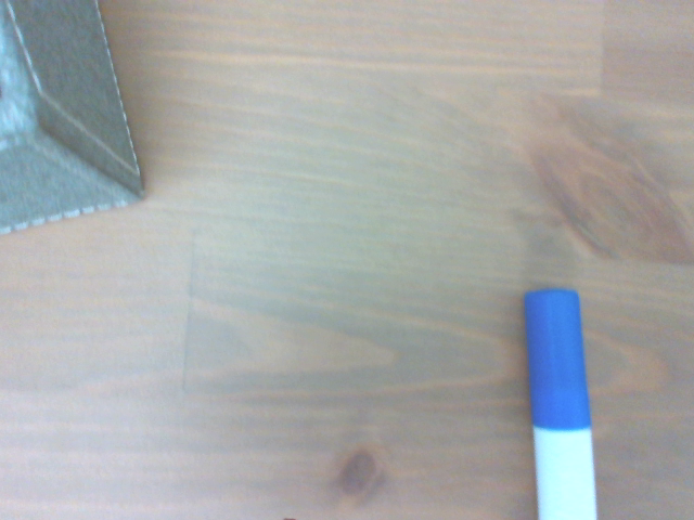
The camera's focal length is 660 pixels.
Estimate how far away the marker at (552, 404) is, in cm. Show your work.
Actual size ≈ 1.5 cm
Edge pixels: (532, 406), (588, 403)
Apparent size = √((588 − 532)² + (406 − 403)²) = 56 px
Depth = focal length × actual size ÷ apparent size = 660 × 1.5 ÷ 56 = 17.7 cm
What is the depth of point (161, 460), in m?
0.188
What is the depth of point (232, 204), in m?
0.196
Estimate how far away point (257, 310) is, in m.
0.194
